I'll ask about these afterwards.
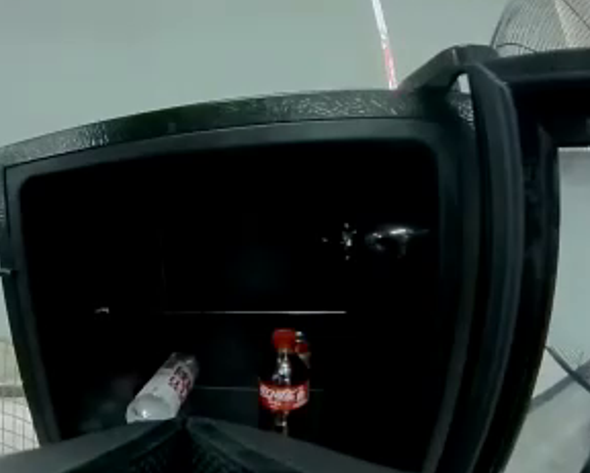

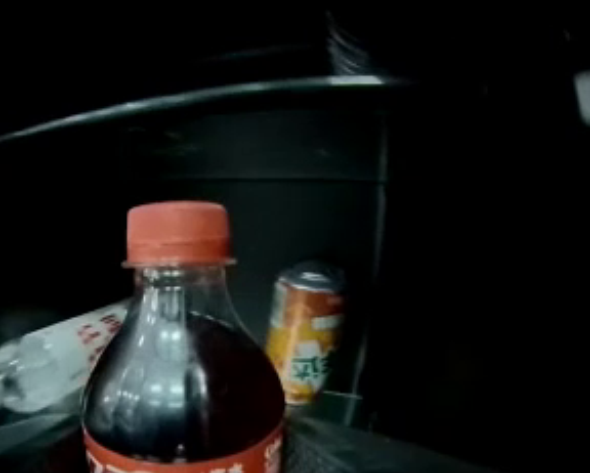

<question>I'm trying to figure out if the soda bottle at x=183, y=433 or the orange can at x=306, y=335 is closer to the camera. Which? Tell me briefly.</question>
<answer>That would be the soda bottle.</answer>
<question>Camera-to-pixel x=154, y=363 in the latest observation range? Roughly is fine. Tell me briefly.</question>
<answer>It's roughly 65 millimetres from the lens.</answer>
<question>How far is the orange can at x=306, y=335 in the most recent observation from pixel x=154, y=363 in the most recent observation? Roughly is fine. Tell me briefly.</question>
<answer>Looks like 201 millimetres.</answer>
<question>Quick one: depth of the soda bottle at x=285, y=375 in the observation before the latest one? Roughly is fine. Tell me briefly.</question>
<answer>Around 348 millimetres.</answer>
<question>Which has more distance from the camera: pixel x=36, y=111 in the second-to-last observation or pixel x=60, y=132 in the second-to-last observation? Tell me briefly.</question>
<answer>My answer is pixel x=36, y=111 in the second-to-last observation.</answer>
